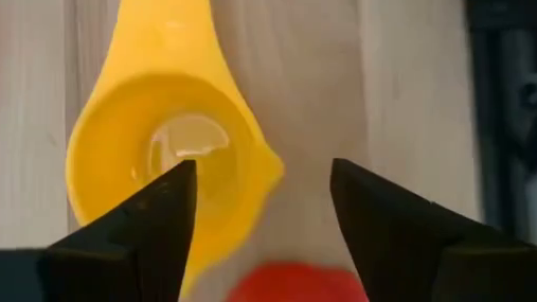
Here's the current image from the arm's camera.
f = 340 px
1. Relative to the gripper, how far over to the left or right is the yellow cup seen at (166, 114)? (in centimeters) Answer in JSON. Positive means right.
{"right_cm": -4.2}
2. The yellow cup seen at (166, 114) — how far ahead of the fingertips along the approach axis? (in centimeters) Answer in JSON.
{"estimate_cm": 4.5}
